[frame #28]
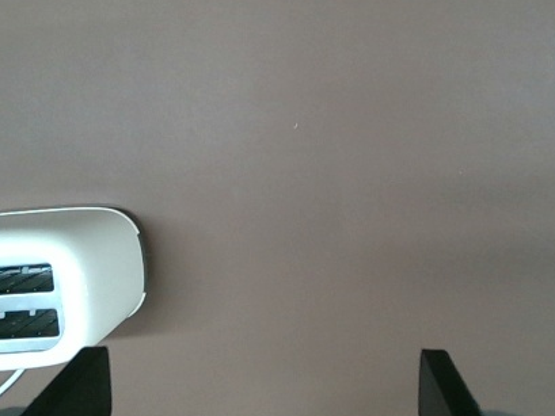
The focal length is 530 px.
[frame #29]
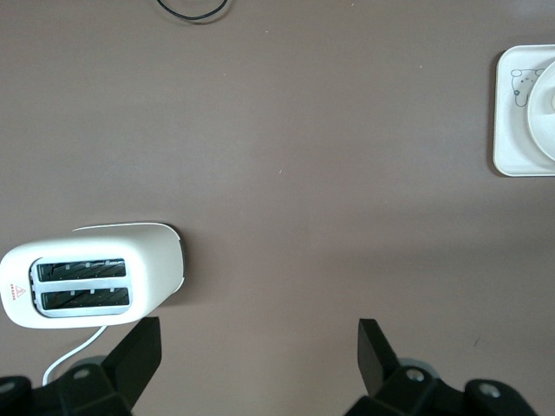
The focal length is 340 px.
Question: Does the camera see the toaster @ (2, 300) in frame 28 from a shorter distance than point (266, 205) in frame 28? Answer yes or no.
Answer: yes

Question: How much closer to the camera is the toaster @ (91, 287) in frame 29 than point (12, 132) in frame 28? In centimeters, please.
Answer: 14.1

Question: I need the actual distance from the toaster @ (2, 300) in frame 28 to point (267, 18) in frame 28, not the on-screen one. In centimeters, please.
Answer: 39.8

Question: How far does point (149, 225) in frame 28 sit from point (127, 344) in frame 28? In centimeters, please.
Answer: 14.8

